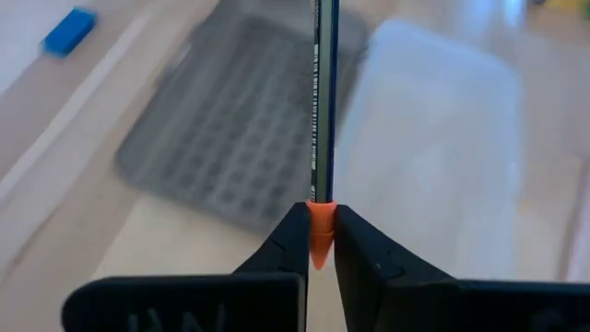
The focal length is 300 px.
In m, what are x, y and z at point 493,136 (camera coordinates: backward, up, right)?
(-0.267, 0.029, 0.177)

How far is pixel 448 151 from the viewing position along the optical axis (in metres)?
0.26

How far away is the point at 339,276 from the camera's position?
91 mm

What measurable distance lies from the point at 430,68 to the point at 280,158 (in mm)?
177

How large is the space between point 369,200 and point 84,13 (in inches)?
12.03

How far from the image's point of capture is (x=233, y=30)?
0.28 meters

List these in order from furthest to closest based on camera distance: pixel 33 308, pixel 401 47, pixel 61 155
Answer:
1. pixel 401 47
2. pixel 61 155
3. pixel 33 308

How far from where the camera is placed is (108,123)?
0.813 ft

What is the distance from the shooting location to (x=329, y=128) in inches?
3.89

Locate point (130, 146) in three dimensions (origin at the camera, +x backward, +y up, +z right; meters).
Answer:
(-0.229, 0.018, -0.129)

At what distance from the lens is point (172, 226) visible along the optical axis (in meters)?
0.22

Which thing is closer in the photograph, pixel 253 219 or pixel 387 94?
pixel 253 219

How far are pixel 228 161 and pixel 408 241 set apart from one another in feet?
0.50

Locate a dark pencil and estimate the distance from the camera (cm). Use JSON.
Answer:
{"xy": [323, 92], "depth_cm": 9.8}

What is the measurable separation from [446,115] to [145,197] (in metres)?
0.27

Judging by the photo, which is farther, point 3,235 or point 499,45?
point 499,45

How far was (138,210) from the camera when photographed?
0.721 feet

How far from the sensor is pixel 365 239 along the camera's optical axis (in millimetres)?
76
